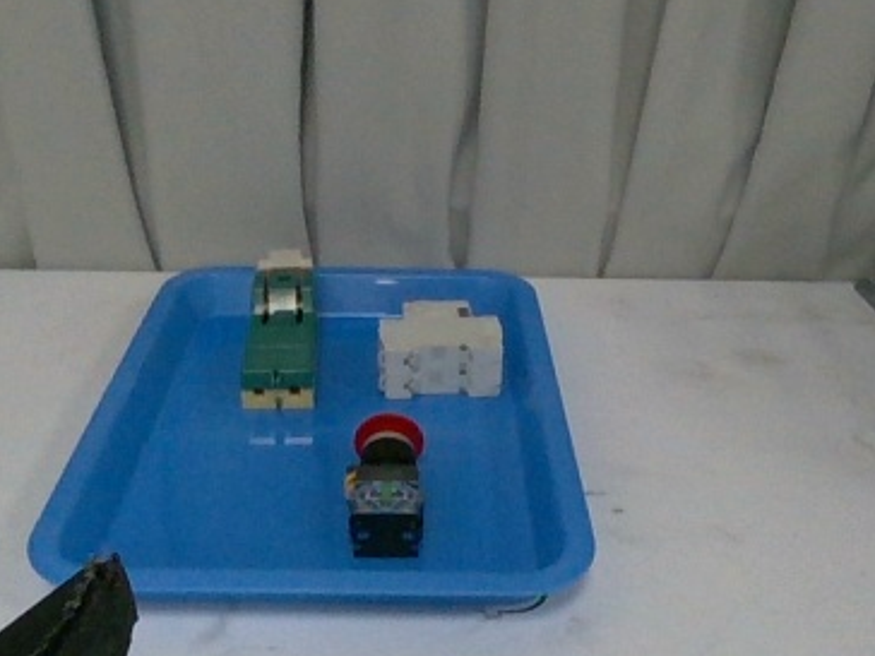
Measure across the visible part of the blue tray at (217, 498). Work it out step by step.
Actual size ≈ 26.2 cm
Edges: (86, 432), (569, 437)
Apparent size = √((569 - 86)² + (437 - 432)²) = 483 px
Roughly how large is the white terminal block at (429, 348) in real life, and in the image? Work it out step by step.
Actual size ≈ 7.4 cm
Edges: (381, 350), (501, 347)
Apparent size = √((501 - 381)² + (350 - 347)²) = 120 px
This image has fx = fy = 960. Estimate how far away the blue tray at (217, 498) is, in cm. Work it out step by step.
Distance = focal length × actual size / apparent size = 960 × 26.2 / 483 = 52.1 cm
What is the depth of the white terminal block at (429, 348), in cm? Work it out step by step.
Distance = focal length × actual size / apparent size = 960 × 7.4 / 120 = 59.2 cm
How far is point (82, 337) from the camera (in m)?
0.679
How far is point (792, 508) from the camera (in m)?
0.523
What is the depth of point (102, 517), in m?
0.495
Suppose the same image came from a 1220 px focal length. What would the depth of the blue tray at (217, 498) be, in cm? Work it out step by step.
Distance = focal length × actual size / apparent size = 1220 × 26.2 / 483 = 66.2 cm
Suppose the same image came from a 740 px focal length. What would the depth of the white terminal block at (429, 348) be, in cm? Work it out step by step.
Distance = focal length × actual size / apparent size = 740 × 7.4 / 120 = 45.6 cm
